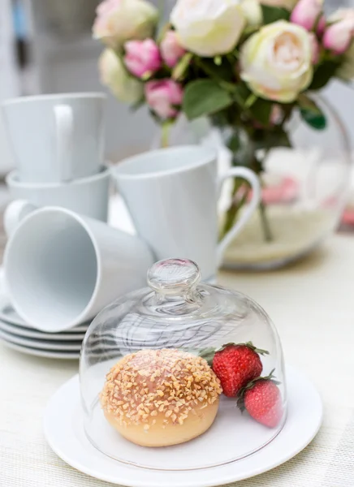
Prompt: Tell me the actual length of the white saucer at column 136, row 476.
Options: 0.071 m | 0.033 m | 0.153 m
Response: 0.153 m

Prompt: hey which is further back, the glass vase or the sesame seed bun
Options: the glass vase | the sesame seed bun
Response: the glass vase

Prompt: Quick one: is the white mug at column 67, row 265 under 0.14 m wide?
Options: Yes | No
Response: Yes

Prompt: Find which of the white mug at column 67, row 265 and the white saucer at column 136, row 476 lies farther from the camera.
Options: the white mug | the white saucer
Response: the white mug

